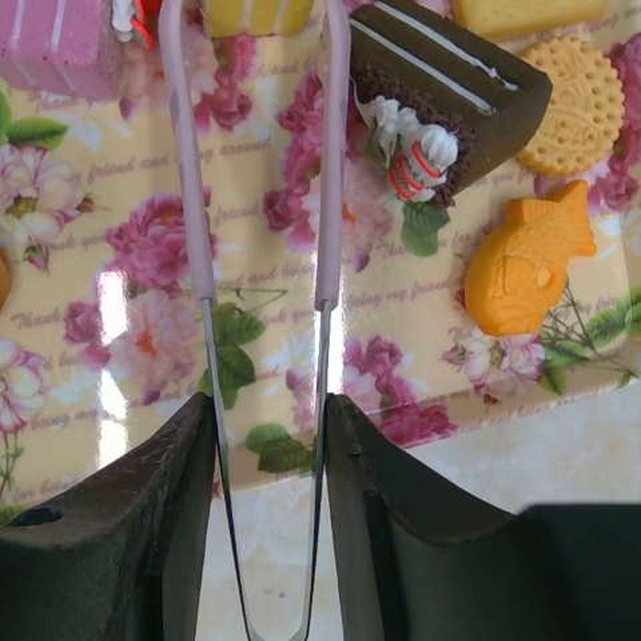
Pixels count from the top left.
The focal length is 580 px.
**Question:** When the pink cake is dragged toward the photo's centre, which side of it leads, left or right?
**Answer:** right

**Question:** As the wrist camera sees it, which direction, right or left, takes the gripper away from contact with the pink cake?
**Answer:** right

